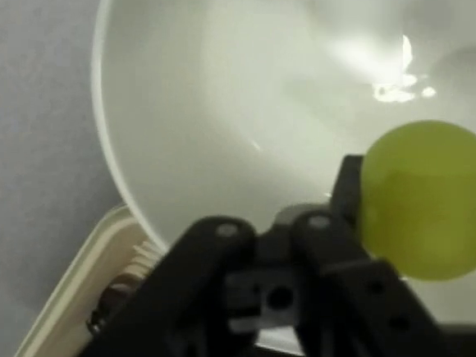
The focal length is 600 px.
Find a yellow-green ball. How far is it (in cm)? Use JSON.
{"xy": [437, 219], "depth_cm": 14.4}
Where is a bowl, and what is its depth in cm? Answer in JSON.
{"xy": [240, 54], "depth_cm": 20.9}
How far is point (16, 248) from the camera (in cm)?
28.6
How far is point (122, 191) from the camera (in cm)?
17.2
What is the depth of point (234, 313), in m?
0.115
